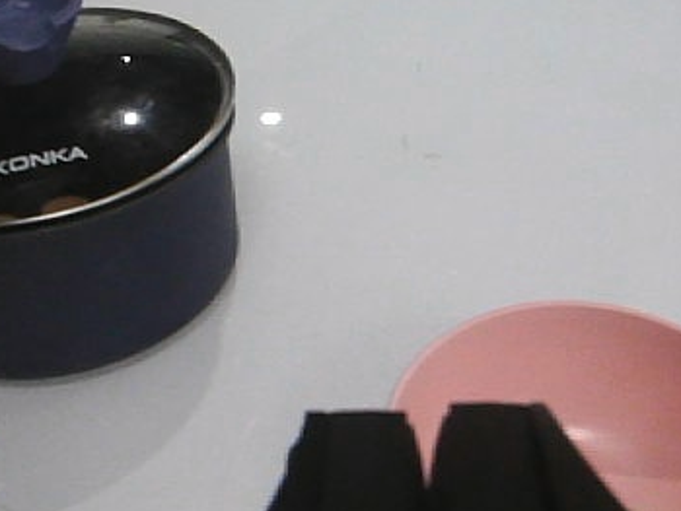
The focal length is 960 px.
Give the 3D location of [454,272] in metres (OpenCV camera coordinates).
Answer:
(0.056, 0.009, 0.472)

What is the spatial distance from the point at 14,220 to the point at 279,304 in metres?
0.136

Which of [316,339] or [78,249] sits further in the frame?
[316,339]

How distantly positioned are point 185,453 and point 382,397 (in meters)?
0.084

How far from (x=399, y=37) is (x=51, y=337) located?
1.203ft

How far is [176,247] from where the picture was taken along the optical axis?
1.344ft

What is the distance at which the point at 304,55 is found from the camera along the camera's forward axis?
660 millimetres

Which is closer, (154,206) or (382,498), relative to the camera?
(382,498)

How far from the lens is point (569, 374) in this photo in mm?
367

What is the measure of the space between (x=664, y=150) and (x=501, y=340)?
9.71 inches

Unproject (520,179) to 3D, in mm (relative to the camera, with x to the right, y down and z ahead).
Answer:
(101, -43, 532)

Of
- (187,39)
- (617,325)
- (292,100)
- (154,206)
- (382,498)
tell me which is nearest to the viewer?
(382,498)

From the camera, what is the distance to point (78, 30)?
468mm

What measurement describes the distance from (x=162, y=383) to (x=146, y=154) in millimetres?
100

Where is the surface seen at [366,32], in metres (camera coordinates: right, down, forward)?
(0.019, -0.161, 0.683)

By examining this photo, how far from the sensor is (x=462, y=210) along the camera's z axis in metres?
0.512

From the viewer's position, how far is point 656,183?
1.715 ft

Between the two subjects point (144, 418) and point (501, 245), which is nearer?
point (144, 418)

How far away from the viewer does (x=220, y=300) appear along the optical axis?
46.3 cm

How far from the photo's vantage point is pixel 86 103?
412 millimetres

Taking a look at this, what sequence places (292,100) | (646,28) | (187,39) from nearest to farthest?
(187,39), (292,100), (646,28)

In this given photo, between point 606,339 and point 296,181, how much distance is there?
0.231m

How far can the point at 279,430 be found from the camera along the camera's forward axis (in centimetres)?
40.0
